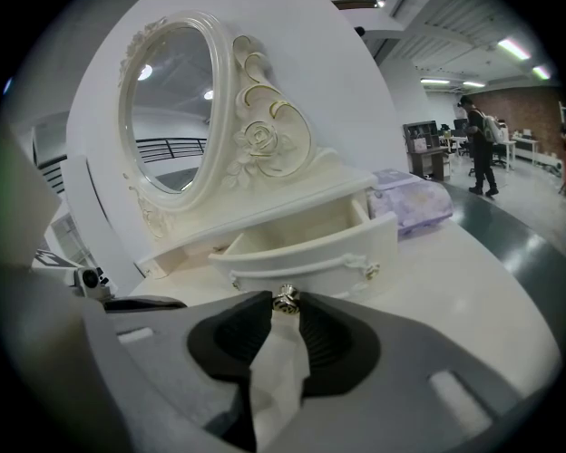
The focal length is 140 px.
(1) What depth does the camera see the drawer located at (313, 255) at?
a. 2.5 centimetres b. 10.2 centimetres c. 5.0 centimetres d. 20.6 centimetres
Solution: b. 10.2 centimetres
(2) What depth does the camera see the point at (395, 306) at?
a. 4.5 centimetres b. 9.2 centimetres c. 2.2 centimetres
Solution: b. 9.2 centimetres
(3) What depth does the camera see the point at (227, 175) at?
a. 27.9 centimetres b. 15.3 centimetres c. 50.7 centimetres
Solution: a. 27.9 centimetres
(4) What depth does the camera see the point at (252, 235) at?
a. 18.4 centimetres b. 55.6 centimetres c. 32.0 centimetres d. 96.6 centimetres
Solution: a. 18.4 centimetres
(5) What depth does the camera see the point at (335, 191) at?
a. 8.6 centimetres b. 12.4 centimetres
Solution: b. 12.4 centimetres
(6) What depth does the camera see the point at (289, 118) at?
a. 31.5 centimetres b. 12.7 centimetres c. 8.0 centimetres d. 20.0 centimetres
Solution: d. 20.0 centimetres
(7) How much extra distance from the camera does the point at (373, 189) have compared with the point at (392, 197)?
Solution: 2.1 centimetres
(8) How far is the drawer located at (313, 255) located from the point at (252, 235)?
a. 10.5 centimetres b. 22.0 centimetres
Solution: a. 10.5 centimetres
